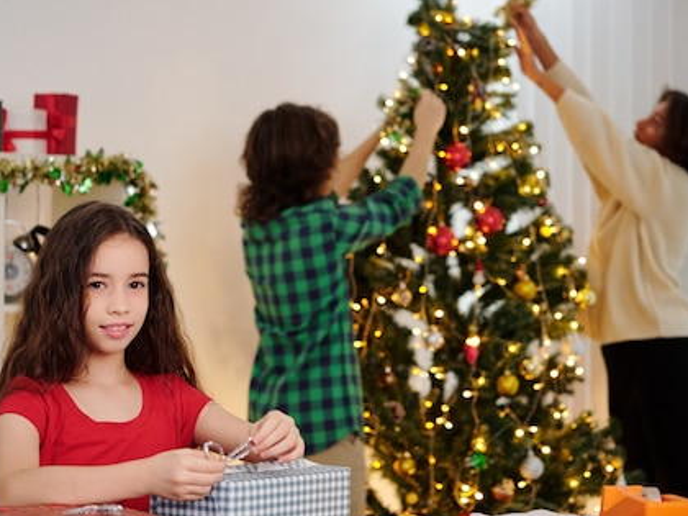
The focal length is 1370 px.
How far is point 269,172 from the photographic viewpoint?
3.79 metres

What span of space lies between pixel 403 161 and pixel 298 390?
31.0 inches

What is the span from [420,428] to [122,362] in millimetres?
2050

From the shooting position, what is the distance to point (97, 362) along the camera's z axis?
6.80 ft

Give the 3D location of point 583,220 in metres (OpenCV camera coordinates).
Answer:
(0.87, -0.14, 4.99)

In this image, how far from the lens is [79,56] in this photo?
452cm

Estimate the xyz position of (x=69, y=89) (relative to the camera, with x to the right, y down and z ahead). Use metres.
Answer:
(-0.90, -0.55, 4.50)

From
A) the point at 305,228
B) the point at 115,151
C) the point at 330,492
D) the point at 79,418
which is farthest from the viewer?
the point at 115,151

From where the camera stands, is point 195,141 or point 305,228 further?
point 195,141

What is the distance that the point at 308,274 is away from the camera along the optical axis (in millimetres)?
3758

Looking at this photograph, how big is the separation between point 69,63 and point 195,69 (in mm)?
486

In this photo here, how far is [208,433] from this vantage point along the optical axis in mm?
2203

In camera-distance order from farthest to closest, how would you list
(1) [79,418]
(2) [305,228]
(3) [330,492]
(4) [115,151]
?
(4) [115,151] → (2) [305,228] → (1) [79,418] → (3) [330,492]

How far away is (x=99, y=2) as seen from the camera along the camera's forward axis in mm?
4582

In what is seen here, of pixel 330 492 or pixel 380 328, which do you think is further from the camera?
pixel 380 328

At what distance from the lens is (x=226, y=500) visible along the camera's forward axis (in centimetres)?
159

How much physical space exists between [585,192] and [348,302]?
4.84ft

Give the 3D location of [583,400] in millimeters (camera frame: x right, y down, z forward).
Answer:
(870, 517, 4977)

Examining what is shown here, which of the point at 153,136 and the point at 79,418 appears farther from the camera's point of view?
the point at 153,136

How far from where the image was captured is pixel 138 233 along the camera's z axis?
6.80 feet

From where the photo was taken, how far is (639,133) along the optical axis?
4513mm

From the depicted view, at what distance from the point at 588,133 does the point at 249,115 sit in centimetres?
125

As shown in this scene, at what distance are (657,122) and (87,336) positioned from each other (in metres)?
2.82
